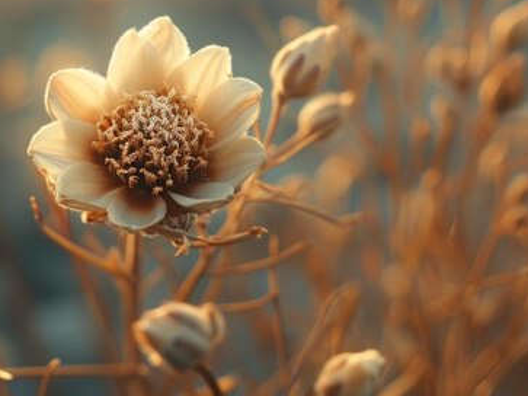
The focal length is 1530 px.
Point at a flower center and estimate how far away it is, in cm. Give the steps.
Location: (153, 140)
Edges: (96, 131), (205, 149)
Apparent size = √((205 − 96)² + (149 − 131)²) = 110 px
Actual size ≈ 1.4 cm
Distance from the camera = focal length × actual size ÷ apparent size = 1530 × 1.4 ÷ 110 = 19.5 cm
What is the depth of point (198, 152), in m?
0.196
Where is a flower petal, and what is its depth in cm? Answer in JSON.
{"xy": [230, 109], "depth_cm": 19.2}
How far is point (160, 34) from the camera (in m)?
0.195
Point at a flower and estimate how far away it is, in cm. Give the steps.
Location: (149, 133)
Edges: (38, 165), (259, 98)
Apparent size = √((259 − 38)² + (165 − 98)²) = 231 px
Actual size ≈ 2.9 cm
Distance from the camera = focal length × actual size ÷ apparent size = 1530 × 2.9 ÷ 231 = 19.2 cm
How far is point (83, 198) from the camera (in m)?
0.182
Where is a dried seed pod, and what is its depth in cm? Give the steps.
Location: (179, 334)
Edges: (137, 341), (224, 326)
Apparent size = √((224 − 137)² + (341 − 326)²) = 88 px
Actual size ≈ 1.0 cm
Distance from the camera = focal length × actual size ÷ apparent size = 1530 × 1.0 ÷ 88 = 17.4 cm
